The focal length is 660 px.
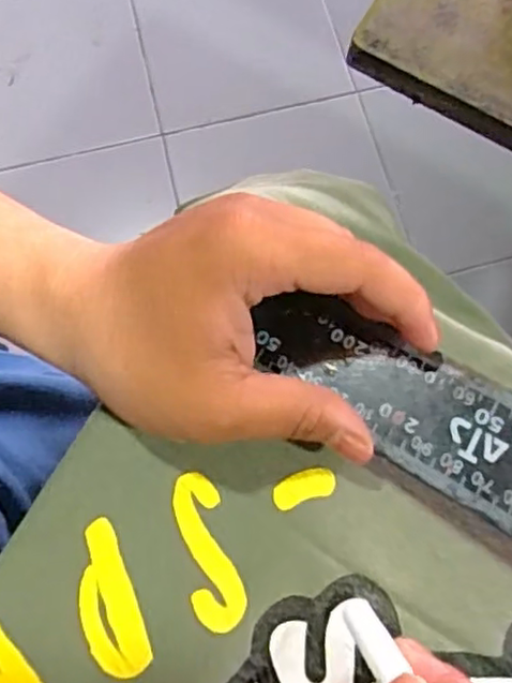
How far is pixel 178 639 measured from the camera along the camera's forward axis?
0.751 feet

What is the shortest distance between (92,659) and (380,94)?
132.3cm

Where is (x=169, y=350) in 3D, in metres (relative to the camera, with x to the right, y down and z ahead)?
(-0.023, 0.000, 0.187)

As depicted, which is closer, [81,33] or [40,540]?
[40,540]

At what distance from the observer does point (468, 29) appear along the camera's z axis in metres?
0.267

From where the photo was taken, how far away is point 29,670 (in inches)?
8.97

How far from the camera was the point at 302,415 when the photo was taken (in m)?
0.204

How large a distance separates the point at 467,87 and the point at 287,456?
166 millimetres

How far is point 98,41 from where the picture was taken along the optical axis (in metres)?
1.342

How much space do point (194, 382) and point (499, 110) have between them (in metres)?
0.176

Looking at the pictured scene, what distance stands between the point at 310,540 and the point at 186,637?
0.046m

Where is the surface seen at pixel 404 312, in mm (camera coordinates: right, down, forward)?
(44, -10, 196)

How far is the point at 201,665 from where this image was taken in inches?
8.92

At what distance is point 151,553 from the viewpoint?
23.4 cm

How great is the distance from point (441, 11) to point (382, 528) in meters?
0.211

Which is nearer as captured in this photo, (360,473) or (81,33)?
(360,473)

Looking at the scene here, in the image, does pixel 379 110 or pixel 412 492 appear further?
pixel 379 110

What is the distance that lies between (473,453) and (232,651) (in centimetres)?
9.4

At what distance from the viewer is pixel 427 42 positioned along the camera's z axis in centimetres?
26.3

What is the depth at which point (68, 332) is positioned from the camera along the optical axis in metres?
0.204

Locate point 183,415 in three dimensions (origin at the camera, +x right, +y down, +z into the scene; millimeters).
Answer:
(-20, 18, 194)
